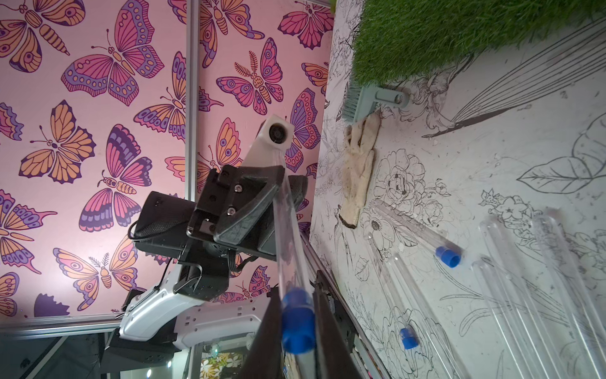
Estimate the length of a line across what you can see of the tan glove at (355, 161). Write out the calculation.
Physical span ~ 20.6 cm
Opposite edges: (344, 225), (364, 119)
Span in the image = sqrt((364 - 344)**2 + (225 - 119)**2) = 108 px
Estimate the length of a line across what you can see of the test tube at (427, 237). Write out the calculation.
Physical span ~ 15.9 cm
Opposite edges: (373, 200), (460, 261)
Span in the image = sqrt((460 - 373)**2 + (261 - 200)**2) = 106 px
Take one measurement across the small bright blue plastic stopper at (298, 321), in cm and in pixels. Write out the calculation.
Physical span ~ 1.3 cm
Opposite edges: (282, 321), (314, 321)
Span in the image = 314 - 282 = 32 px
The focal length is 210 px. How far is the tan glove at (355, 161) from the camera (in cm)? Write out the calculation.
Depth = focal length * physical span / span in the image = 210 * 20.6 / 108 = 40.1 cm
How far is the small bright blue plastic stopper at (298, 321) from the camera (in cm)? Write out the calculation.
Depth = focal length * physical span / span in the image = 210 * 1.3 / 32 = 8.5 cm
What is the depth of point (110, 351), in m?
0.355
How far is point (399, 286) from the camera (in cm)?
31.0
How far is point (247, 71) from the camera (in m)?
0.662
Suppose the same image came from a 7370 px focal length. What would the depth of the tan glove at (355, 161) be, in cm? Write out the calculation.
Depth = focal length * physical span / span in the image = 7370 * 20.6 / 108 = 1405.8 cm
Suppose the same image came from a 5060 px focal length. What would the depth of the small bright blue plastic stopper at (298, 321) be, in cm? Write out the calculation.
Depth = focal length * physical span / span in the image = 5060 * 1.3 / 32 = 205.6 cm
